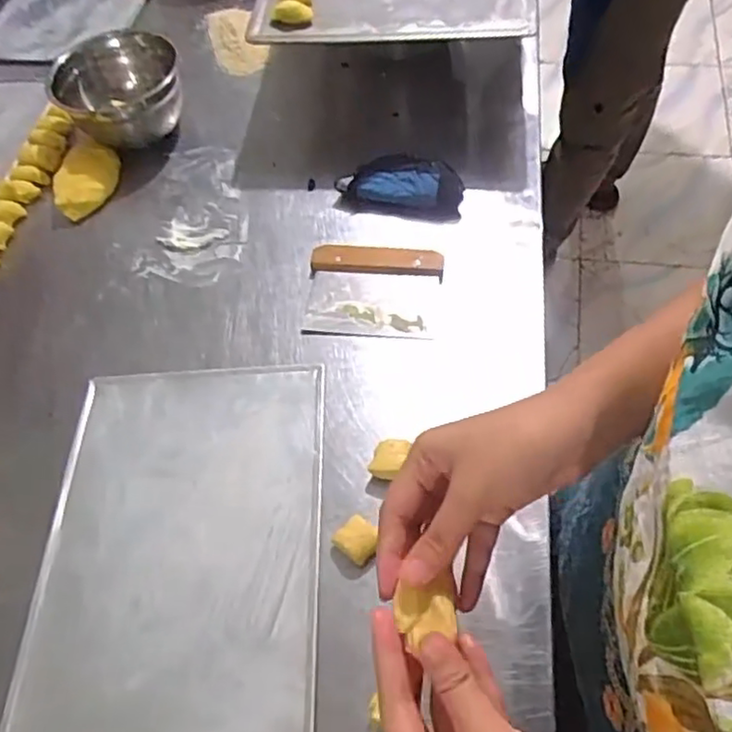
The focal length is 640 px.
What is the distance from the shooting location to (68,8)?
3.490ft

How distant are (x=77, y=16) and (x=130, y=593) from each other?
98.5 cm

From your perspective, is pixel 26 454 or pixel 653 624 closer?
pixel 653 624

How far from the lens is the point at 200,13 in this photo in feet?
3.34

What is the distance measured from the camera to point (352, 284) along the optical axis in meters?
0.71

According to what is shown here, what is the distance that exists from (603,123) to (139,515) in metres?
1.15

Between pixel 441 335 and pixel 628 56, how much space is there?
2.686 feet

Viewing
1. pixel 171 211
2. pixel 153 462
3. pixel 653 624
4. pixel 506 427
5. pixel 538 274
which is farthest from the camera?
pixel 171 211

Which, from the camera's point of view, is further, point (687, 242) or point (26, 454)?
point (687, 242)

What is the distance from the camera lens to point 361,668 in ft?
1.65

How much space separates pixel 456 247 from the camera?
72.5cm

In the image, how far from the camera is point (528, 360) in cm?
65.3

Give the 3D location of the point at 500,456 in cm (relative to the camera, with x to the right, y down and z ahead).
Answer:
(6.8, 4.6, 32.1)

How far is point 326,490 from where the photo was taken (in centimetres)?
58.7

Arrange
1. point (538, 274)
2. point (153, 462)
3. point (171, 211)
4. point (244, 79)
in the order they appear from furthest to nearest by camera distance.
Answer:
point (244, 79) > point (171, 211) > point (538, 274) > point (153, 462)

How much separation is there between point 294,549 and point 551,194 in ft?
3.52

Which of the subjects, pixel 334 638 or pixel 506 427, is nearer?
pixel 506 427

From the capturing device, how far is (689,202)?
1.64m

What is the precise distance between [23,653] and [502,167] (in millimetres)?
708

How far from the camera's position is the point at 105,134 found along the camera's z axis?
81.5 centimetres

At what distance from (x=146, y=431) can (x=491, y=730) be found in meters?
0.46

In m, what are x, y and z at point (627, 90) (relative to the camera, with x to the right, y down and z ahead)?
(0.495, -0.523, 1.203)

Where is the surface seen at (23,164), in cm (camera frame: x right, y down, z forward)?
(-45.4, -26.6, 84.2)
